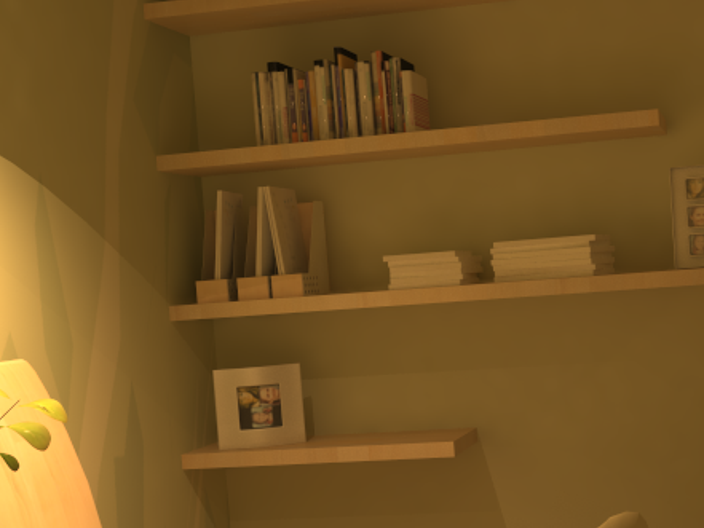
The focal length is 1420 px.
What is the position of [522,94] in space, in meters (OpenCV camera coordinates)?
(0.47, -0.46, 3.87)

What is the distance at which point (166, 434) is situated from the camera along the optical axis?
148 inches

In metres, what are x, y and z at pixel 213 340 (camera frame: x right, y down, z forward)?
(-0.40, 0.22, 4.12)

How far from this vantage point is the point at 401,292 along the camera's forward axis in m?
3.66

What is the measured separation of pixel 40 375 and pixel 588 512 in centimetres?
155

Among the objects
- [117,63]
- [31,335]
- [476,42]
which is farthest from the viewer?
[476,42]

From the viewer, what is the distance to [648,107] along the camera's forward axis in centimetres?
377

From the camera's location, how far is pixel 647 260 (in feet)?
12.4

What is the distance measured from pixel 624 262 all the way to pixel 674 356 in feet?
0.94

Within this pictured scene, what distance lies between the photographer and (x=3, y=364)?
9.56ft

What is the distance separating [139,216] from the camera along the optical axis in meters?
3.71

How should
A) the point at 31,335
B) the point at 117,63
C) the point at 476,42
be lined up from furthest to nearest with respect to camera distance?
the point at 476,42 > the point at 117,63 > the point at 31,335

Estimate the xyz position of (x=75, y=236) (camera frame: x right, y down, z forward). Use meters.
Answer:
(-0.64, -0.06, 3.37)

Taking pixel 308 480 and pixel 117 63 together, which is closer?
pixel 117 63

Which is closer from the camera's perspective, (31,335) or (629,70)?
(31,335)

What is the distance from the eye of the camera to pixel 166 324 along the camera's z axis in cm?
382

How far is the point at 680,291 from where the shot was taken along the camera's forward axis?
3.75 metres

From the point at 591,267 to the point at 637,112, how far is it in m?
0.40

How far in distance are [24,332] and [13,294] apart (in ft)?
0.29

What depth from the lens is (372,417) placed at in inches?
157

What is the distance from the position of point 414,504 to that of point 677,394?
80 cm

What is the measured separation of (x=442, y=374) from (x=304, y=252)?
51 cm
